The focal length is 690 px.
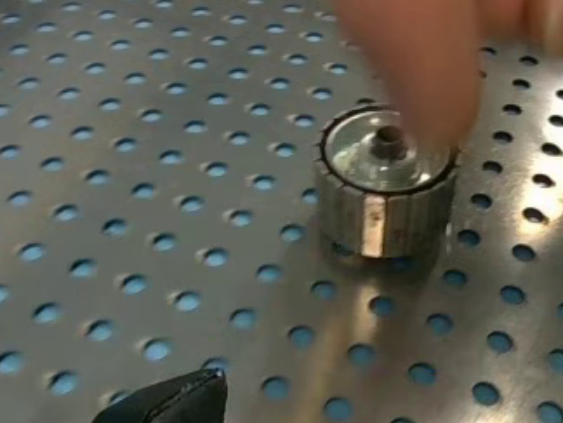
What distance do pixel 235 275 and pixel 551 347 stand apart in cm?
8.6

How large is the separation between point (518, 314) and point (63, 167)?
0.14m

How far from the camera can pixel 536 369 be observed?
0.16m

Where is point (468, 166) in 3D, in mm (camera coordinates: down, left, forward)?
(-14, -59, 214)

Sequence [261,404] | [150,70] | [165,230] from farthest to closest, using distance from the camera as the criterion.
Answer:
1. [150,70]
2. [165,230]
3. [261,404]

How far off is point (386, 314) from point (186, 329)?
52mm

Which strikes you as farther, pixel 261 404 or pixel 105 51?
pixel 105 51

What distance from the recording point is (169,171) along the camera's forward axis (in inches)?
8.69

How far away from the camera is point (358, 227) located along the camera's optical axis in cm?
17.9

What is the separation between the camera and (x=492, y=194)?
205 mm

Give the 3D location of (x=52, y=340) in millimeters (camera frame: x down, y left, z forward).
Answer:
(33, 57, 180)

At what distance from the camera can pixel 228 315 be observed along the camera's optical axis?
0.18 metres

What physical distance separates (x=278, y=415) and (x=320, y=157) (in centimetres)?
6.8

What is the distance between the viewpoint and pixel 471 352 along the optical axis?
0.17 meters

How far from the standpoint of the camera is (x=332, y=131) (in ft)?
0.62

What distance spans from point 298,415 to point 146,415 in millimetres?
82

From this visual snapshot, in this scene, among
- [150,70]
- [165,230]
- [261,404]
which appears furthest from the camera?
[150,70]

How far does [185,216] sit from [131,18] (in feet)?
0.38

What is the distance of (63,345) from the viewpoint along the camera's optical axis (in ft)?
0.58

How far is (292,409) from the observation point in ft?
0.52

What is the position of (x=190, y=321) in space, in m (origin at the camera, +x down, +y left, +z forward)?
(0.029, 0.023, 0.180)

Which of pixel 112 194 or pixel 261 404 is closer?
pixel 261 404
